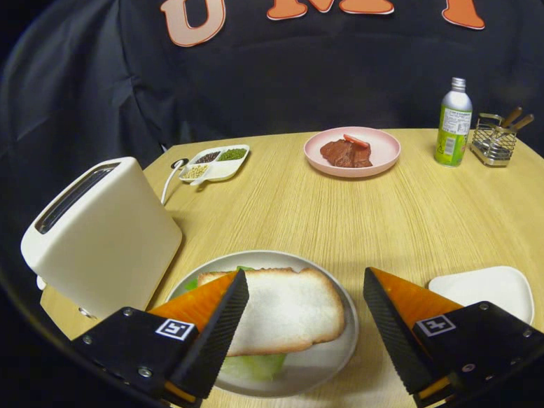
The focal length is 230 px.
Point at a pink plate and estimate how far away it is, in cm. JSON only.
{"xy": [384, 144], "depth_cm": 50.0}
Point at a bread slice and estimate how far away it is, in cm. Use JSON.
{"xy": [294, 315], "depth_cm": 17.8}
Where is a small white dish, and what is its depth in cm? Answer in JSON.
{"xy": [462, 289], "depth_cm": 18.0}
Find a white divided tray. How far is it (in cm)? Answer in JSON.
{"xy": [222, 169], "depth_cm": 47.9}
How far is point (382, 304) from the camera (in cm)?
9.7
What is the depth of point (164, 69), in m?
0.705
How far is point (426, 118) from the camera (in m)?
0.628
